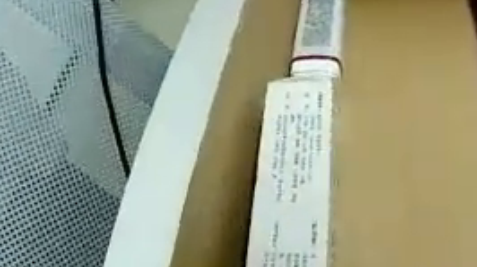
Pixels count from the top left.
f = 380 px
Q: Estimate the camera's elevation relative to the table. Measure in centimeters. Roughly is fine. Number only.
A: 18
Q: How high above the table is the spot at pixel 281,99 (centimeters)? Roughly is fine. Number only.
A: 7
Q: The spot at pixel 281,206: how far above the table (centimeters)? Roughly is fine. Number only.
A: 7
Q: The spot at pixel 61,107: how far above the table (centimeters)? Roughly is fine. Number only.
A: 4
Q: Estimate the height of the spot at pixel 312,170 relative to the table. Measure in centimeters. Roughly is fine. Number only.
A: 7
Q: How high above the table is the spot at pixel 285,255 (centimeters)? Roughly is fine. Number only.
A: 7
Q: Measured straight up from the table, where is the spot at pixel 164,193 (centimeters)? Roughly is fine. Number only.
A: 0
